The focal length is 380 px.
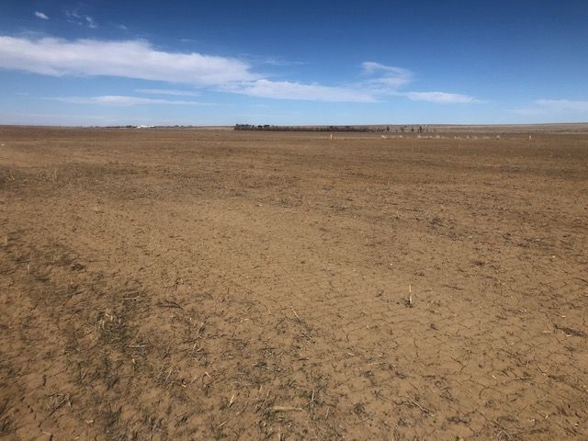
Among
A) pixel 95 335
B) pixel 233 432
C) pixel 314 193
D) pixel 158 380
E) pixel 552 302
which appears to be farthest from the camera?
pixel 314 193

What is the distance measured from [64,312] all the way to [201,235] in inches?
143

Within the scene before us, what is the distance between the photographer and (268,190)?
13766 mm

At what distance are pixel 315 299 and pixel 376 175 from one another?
1307cm

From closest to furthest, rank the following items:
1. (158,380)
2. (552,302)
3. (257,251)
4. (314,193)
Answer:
(158,380)
(552,302)
(257,251)
(314,193)

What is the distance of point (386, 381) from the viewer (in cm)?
380

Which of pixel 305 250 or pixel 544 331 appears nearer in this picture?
pixel 544 331

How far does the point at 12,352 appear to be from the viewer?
423 centimetres

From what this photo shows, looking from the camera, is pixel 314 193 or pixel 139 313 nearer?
pixel 139 313

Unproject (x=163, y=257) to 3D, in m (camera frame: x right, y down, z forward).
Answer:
(-2.45, 0.70, 7.08)

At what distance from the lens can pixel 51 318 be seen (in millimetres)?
4898

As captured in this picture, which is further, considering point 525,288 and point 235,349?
point 525,288

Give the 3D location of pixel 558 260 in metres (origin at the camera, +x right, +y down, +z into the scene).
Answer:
(4.80, 0.73, 6.87)

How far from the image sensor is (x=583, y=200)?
1197 centimetres

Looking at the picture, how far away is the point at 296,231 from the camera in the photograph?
8664 mm

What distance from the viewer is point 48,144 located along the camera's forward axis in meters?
36.8

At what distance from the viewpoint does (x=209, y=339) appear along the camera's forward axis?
4.49m

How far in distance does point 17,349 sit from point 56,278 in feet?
6.38

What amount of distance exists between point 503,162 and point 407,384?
2332 centimetres

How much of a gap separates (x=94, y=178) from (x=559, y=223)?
16.5 m

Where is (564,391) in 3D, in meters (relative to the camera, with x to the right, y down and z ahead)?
(2.63, 1.67, 3.68)

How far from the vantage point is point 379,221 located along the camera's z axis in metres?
9.45

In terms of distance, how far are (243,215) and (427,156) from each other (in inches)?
821
